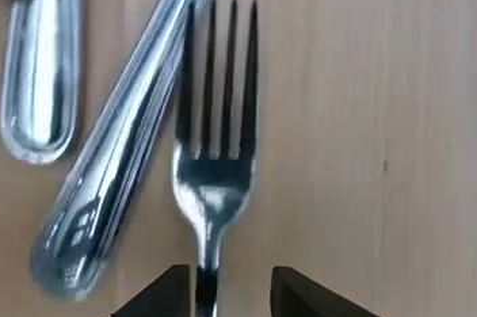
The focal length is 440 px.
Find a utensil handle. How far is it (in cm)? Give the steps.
Pixel: (75, 240)
Edge pixels: (102, 113), (155, 137)
Apparent size = sqrt((155 - 102)^2 + (137 - 113)^2) = 58 px
True size ≈ 1.5 cm
Depth = focal length * true size / apparent size = 440 * 1.5 / 58 = 11.4 cm
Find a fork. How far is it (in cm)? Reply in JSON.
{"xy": [214, 175], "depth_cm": 11.2}
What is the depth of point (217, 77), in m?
0.11
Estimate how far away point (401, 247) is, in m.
0.11
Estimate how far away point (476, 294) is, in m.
0.11
